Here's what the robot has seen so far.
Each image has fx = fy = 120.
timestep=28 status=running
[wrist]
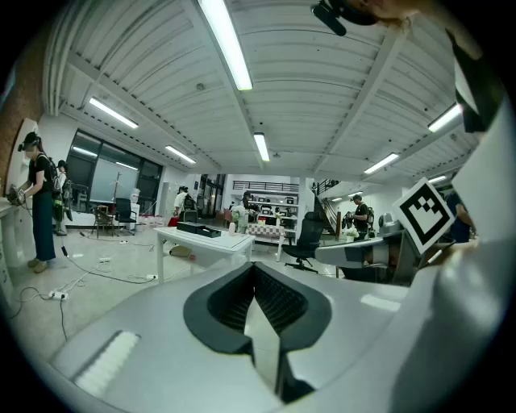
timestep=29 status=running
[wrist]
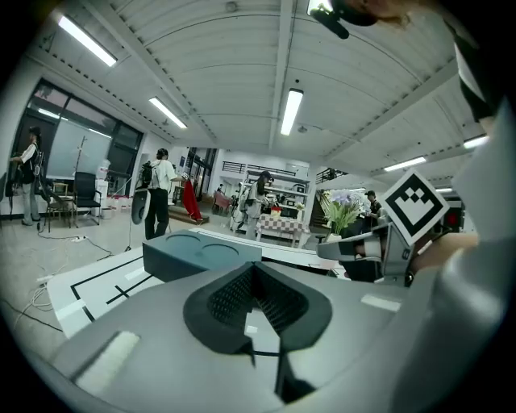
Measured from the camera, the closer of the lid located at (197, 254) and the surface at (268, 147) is the lid located at (197, 254).
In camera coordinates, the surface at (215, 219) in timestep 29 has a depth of 14.4 feet.
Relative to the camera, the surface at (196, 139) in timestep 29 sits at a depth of 12.6 feet.
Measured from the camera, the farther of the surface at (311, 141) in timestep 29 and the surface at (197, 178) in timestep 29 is the surface at (197, 178) in timestep 29.
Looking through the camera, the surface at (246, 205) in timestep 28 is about 9.6 feet away.
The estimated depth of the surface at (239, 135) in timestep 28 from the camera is 9.3 feet.
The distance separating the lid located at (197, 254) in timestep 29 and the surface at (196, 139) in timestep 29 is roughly 15.8 feet.
